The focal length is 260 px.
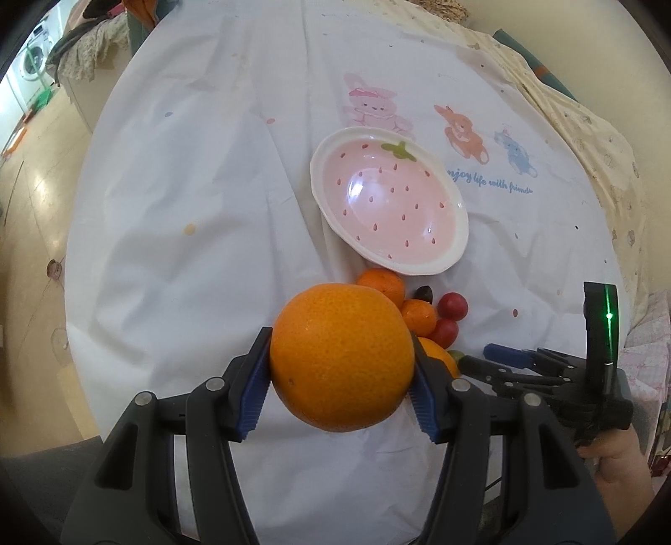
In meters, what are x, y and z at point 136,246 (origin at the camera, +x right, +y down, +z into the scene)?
(-0.168, -0.019, 0.168)

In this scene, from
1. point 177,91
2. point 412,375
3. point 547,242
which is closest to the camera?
point 412,375

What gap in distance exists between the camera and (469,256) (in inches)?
11.31

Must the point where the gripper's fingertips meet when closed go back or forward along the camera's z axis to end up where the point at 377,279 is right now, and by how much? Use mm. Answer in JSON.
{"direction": "forward", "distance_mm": 90}

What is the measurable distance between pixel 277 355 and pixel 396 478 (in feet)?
0.618

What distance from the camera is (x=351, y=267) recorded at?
24.0 cm

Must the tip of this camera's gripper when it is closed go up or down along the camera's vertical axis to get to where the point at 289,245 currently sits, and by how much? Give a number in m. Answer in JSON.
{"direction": "up", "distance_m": 0.055}

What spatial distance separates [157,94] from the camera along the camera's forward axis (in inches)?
8.31

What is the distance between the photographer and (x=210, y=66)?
0.251 m

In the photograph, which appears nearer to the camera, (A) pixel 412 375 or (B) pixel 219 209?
(A) pixel 412 375

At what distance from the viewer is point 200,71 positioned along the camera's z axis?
24.2 centimetres

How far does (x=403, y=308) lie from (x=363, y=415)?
0.152 m

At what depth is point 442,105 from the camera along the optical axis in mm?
387

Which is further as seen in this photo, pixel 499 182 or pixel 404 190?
pixel 499 182

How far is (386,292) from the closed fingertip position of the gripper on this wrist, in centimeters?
9.7

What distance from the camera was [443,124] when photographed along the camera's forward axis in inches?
14.35

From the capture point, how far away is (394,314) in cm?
9.7

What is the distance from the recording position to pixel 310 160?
0.244 metres

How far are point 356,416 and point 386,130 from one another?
32.3 centimetres

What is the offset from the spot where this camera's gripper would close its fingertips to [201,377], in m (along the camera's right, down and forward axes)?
(-0.099, 0.045, 0.028)

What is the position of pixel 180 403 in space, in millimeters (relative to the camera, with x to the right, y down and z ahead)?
(-53, 46, 68)

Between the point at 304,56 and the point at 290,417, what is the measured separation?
48.5 cm

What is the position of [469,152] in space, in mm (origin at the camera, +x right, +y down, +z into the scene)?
(222, -195, 360)

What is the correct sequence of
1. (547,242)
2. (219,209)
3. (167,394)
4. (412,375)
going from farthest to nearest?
(547,242), (219,209), (167,394), (412,375)

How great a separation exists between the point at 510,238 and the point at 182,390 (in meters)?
0.429

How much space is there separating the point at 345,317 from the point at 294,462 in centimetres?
15.4

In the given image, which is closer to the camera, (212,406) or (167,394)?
(212,406)
